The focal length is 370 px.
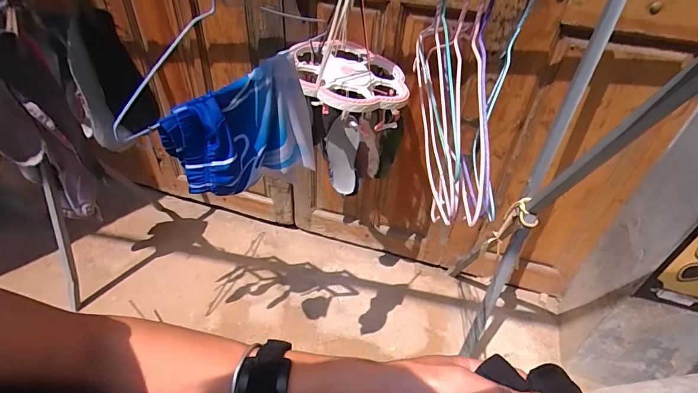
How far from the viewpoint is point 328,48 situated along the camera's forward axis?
100.5 centimetres

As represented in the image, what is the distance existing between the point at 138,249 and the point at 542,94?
1.63 meters

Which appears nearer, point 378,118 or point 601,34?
point 601,34

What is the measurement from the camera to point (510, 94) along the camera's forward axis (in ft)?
3.23

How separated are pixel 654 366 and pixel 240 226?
5.064 feet

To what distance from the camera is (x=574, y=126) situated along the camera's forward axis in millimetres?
1012

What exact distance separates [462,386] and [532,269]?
1.29 meters

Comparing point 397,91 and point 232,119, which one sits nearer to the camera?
point 232,119

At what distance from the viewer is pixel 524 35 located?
94.4cm

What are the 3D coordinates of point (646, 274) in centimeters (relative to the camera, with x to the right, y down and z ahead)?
(75.2, 19.7, 94.9)

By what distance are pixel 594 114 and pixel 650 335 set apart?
641 mm

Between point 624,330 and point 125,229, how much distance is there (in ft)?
6.32

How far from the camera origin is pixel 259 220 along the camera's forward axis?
1.67 m

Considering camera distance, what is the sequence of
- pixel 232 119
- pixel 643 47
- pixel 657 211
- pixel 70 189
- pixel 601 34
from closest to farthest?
pixel 232 119 < pixel 601 34 < pixel 643 47 < pixel 657 211 < pixel 70 189

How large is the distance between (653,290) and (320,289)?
3.368 feet

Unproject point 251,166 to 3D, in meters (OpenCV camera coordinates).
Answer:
(-0.163, -0.051, 0.624)

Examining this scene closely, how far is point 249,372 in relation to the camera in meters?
0.28

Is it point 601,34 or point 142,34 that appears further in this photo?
point 142,34

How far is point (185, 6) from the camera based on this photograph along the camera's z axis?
1.34m

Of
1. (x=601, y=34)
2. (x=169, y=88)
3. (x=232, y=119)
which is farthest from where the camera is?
(x=169, y=88)

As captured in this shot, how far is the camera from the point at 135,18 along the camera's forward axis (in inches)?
50.67

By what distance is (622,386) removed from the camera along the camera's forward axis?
1.10 meters

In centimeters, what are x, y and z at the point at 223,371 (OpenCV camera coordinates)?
(-9.2, 12.9, 27.6)
